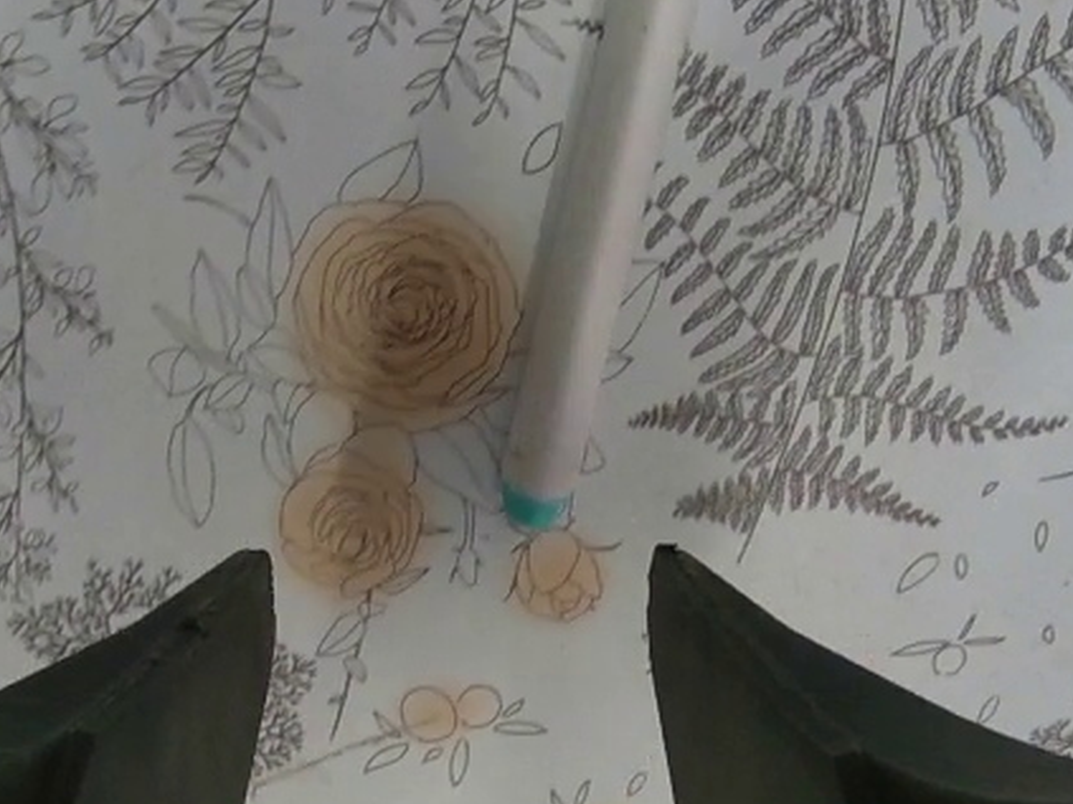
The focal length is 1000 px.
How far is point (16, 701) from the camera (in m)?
0.089
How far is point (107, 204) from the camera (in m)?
0.166
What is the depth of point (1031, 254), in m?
0.169
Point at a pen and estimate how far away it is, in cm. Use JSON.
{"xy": [625, 112], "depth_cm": 15.7}
